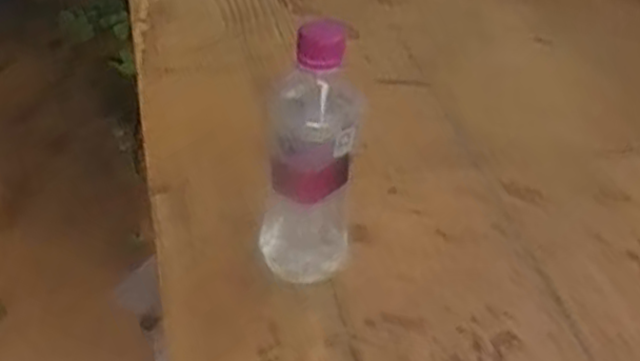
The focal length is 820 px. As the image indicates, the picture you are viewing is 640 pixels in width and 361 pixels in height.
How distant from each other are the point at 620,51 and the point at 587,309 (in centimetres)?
38.1

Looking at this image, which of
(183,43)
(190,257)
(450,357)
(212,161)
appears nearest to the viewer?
(450,357)

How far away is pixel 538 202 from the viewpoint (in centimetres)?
70.6

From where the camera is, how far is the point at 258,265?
2.085 ft

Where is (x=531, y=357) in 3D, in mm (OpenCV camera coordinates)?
(150, 126, 582)

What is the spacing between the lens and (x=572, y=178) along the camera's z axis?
0.731m

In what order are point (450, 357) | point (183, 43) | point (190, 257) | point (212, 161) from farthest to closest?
point (183, 43), point (212, 161), point (190, 257), point (450, 357)

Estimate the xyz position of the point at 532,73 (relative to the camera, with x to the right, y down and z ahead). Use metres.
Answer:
(0.218, -0.110, 0.850)

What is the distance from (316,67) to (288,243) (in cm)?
16.2

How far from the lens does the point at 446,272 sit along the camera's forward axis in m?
0.636

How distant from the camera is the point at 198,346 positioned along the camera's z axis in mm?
571

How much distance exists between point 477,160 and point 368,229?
5.52 inches

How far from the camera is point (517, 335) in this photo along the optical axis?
595 millimetres

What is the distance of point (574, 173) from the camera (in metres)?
0.734

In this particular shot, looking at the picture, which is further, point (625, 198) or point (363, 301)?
point (625, 198)

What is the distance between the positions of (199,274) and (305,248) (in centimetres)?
9.0

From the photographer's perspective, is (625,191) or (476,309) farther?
(625,191)

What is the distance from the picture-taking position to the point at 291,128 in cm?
53.5

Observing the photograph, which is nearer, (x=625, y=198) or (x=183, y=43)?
(x=625, y=198)

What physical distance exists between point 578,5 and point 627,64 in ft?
0.431

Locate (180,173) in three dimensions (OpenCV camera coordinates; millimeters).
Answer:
(-121, -6, 704)

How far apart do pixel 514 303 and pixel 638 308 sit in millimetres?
93

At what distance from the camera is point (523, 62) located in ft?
2.860
